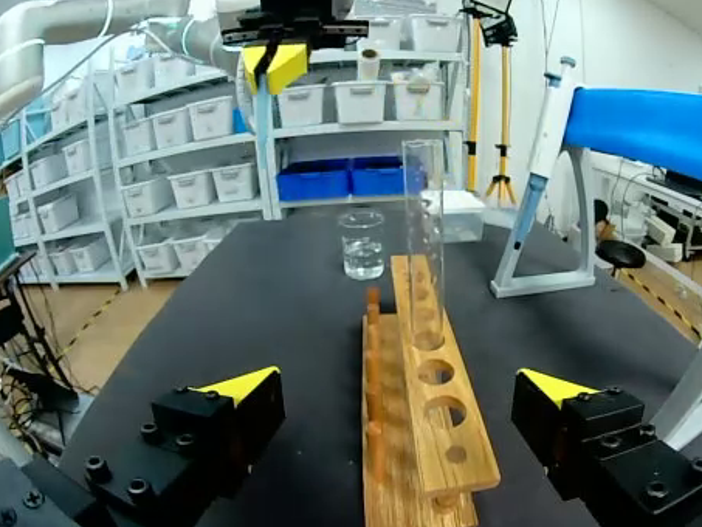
For this image, determine the depth of the spot at pixel column 474, row 99. (Unit: m)
=> 1.53 metres.
4 metres: is the spot at pixel column 197, row 135 farther than that from the camera?
=> No.
Give the depth of the spot at pixel column 388, row 99 relative to the camera. (Unit: m)
=> 1.70 metres.
how far away is the spot at pixel column 323, row 433 from the camera in this shot
(Unit: m)
=> 0.24 metres.
Can you tell how far the spot at pixel column 385, row 30 is from the camera (m)?
=> 1.50 metres.
Estimate depth: the spot at pixel column 571, row 258. (Unit: m)
=> 0.46 metres.
distance camera the spot at pixel column 392, row 320
(Unit: m)
=> 0.35 metres.
